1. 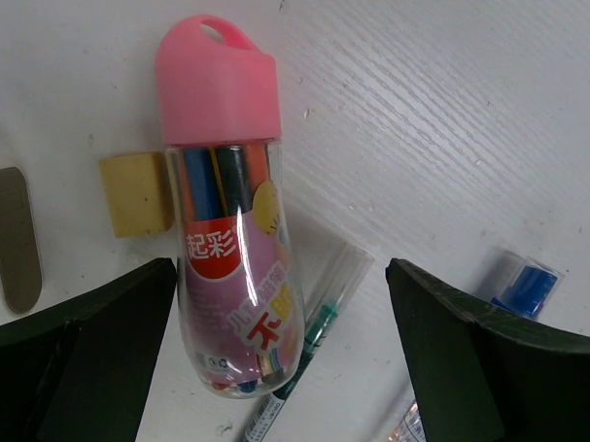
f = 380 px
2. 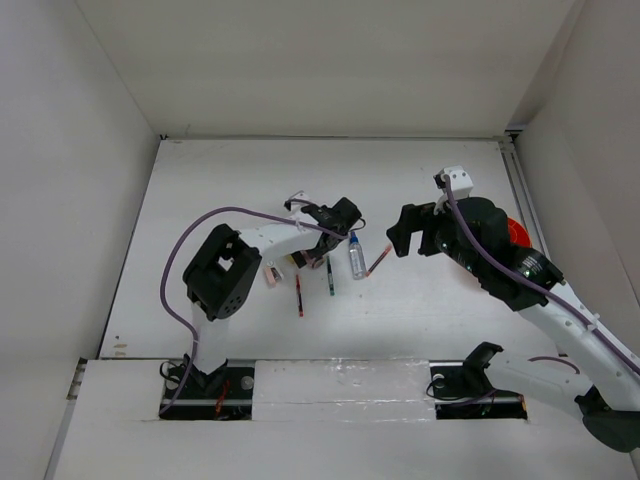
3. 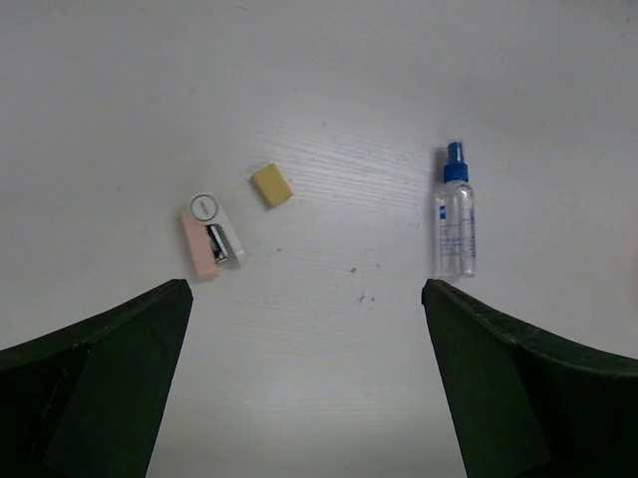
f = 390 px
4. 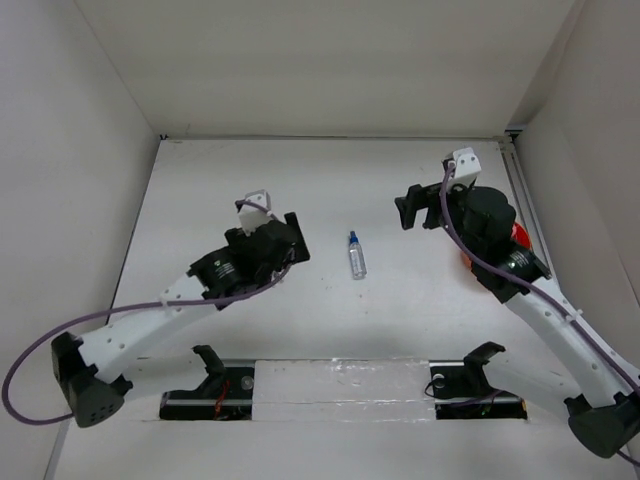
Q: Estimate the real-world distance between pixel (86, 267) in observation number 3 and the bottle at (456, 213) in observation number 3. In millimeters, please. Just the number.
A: 315
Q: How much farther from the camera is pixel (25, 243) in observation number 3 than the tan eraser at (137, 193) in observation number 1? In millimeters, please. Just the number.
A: 140
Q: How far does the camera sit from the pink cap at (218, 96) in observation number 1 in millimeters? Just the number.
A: 116
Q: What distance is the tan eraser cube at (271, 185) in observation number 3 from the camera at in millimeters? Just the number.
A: 328
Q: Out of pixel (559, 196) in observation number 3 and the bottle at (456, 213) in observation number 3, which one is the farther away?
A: pixel (559, 196) in observation number 3
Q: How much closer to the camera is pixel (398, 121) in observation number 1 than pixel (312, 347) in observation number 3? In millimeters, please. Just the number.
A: 181
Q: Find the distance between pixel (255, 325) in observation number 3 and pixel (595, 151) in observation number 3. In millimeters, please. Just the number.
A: 417
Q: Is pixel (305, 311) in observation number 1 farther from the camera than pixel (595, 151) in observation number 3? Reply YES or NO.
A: NO.
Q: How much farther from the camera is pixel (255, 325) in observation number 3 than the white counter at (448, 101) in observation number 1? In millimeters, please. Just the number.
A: 169
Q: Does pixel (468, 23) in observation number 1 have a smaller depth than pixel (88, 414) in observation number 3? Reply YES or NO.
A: NO.
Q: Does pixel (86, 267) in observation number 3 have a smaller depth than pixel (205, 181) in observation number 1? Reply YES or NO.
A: NO.
